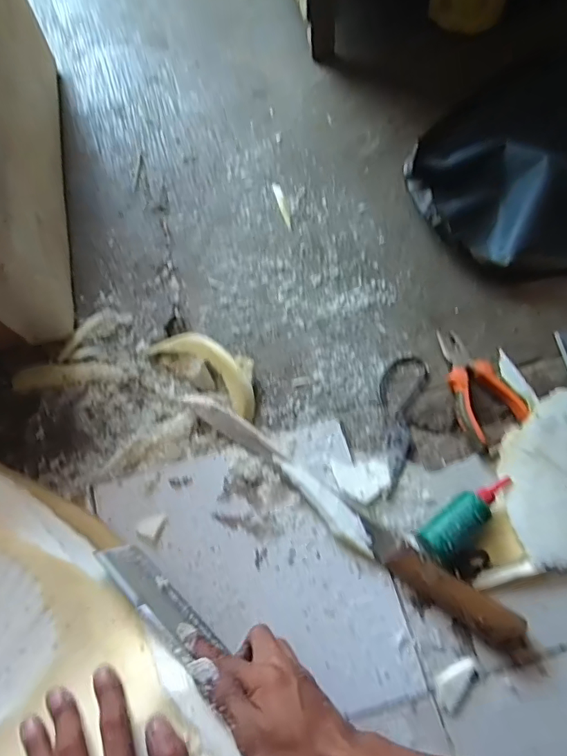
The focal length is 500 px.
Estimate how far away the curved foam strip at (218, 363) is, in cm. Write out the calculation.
Opposite edges: (149, 346), (254, 416)
True size across the view ≈ 15.6 cm
Size in the image = sqrt((254 - 149)^2 + (416 - 346)^2) = 126 px
Depth = focal length * true size / size in the image = 500 * 15.6 / 126 = 61.9 cm
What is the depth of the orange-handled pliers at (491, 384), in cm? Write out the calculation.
Opposite edges: (439, 332), (519, 423)
True size across the view ≈ 14.7 cm
Size in the image = sqrt((519 - 439)^2 + (423 - 332)^2) = 121 px
Depth = focal length * true size / size in the image = 500 * 14.7 / 121 = 60.7 cm
